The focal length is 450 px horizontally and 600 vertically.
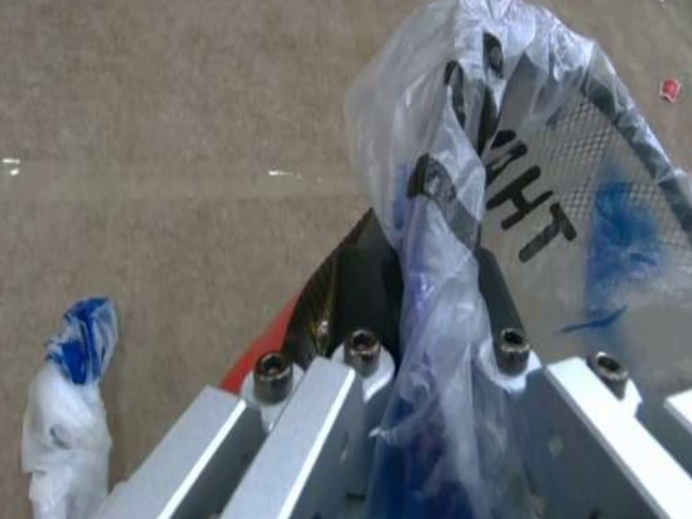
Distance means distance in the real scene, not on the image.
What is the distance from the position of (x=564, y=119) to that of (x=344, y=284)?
116mm

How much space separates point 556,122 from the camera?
0.571 ft

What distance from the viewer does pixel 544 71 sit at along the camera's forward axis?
154 mm

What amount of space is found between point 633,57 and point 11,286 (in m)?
1.298

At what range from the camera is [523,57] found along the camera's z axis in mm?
145

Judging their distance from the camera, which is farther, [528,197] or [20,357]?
[20,357]

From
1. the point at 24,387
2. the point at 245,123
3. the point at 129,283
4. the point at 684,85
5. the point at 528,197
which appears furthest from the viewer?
the point at 684,85

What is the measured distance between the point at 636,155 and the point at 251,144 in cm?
48.5

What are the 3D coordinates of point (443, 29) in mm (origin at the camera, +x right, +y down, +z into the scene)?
(30, -52, 131)

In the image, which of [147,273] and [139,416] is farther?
[147,273]

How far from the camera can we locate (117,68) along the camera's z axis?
0.578 metres

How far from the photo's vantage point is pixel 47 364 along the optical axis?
36.9cm

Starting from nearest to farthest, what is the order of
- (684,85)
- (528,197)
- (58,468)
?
1. (528,197)
2. (58,468)
3. (684,85)

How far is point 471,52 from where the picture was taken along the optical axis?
0.407 ft

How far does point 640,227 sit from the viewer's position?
18.4 cm

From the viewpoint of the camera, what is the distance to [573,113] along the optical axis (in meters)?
0.172

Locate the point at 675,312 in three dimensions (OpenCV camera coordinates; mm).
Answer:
(138, 17, 178)

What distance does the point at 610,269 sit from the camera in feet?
0.626

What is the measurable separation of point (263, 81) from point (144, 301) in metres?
0.304

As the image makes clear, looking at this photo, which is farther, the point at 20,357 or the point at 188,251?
the point at 188,251

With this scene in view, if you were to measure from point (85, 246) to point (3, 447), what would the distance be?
0.155 metres

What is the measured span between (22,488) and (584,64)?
0.448 m

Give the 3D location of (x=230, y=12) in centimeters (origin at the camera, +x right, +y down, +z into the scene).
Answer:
(-17.8, -28.9, 68.8)
